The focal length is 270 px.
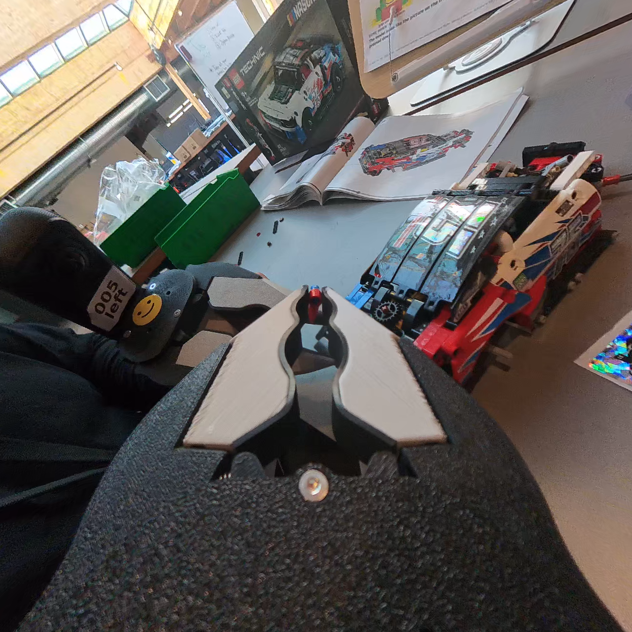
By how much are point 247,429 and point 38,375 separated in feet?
1.085

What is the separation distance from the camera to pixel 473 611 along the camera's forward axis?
38 millimetres

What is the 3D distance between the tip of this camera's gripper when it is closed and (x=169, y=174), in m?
4.691

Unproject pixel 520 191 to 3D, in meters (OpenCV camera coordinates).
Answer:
(0.134, -0.082, 0.174)

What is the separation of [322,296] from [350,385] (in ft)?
0.201

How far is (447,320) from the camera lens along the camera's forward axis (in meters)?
0.169

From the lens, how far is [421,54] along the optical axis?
16.85 inches

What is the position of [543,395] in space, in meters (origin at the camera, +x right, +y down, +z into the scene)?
(0.138, 0.048, 0.161)

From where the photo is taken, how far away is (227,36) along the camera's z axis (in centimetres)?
273.4

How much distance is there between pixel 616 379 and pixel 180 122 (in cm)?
609.7

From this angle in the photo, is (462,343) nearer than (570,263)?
Yes

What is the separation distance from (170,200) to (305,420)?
0.868 meters

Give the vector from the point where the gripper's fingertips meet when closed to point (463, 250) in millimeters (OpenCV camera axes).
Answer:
(95, -28, 17)

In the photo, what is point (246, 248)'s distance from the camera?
0.607m

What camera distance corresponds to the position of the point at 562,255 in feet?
0.590

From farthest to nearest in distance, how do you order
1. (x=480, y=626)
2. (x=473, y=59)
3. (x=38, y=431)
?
(x=473, y=59), (x=38, y=431), (x=480, y=626)

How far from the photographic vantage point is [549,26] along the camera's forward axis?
0.408 metres

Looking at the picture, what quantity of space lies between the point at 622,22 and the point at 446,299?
47.7cm

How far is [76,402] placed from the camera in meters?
0.273

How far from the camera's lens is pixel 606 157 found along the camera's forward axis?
0.753ft

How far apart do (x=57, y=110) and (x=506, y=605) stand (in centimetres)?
777.5

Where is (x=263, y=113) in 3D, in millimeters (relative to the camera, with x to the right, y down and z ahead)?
(-152, -591, 774)

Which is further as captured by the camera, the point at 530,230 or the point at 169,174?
the point at 169,174

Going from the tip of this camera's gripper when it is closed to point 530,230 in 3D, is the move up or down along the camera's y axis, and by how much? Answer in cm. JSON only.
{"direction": "up", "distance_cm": 4.2}

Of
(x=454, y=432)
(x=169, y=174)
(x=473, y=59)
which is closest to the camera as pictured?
(x=454, y=432)

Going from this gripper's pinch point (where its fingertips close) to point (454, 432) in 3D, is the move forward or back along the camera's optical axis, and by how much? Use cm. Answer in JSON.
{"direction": "back", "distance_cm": 8.7}

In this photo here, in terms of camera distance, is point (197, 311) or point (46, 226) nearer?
point (46, 226)
